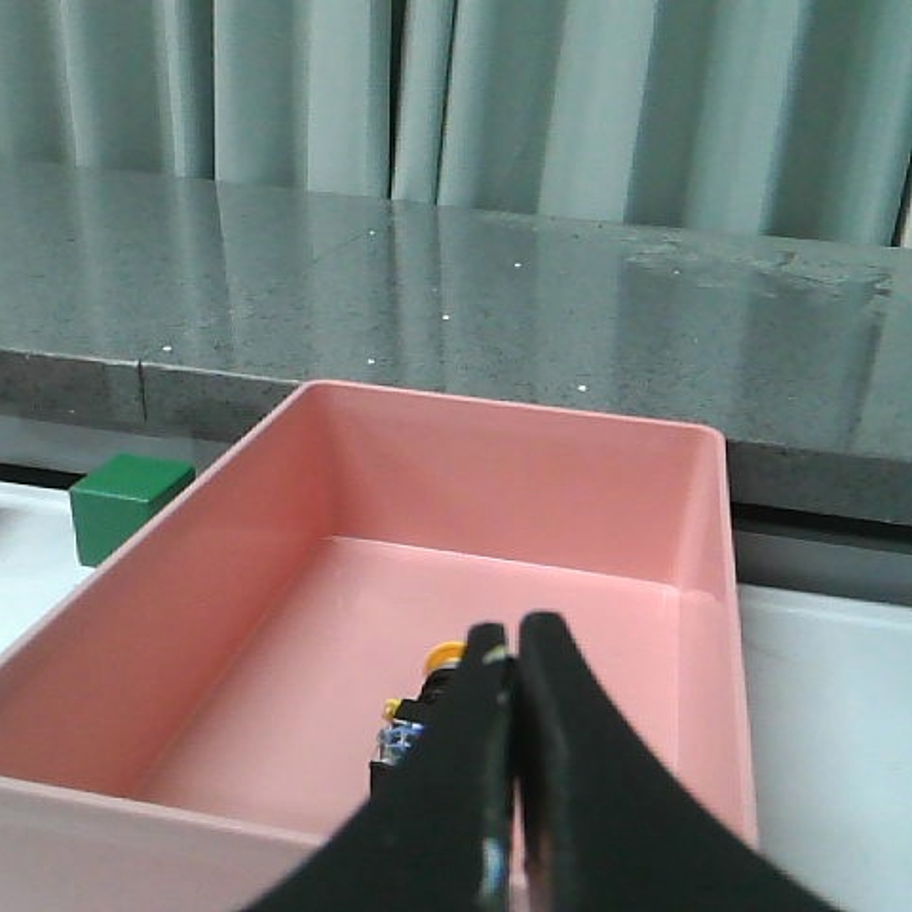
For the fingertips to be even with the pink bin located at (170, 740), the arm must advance 23.1 cm.
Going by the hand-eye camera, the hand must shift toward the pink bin down.
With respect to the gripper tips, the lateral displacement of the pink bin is 14.9 cm left.
